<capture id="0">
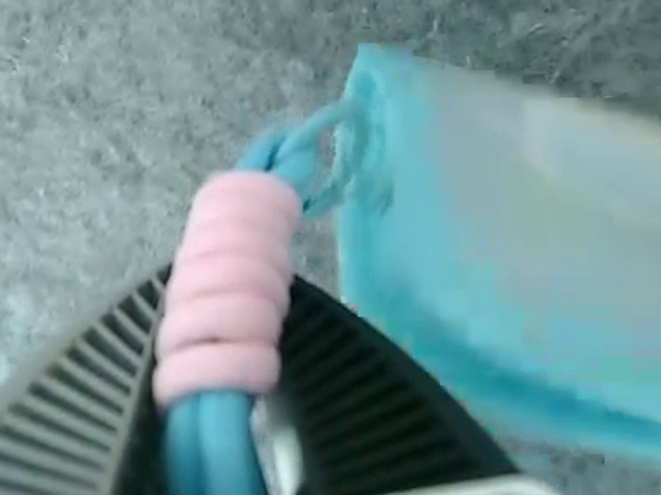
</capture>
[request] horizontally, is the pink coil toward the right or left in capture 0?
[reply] left
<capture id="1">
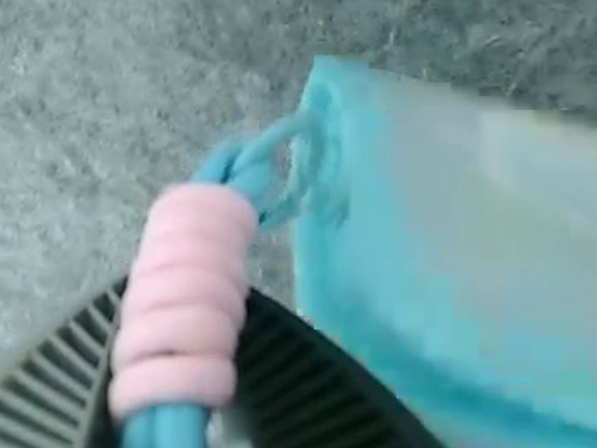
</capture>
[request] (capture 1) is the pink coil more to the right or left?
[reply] left
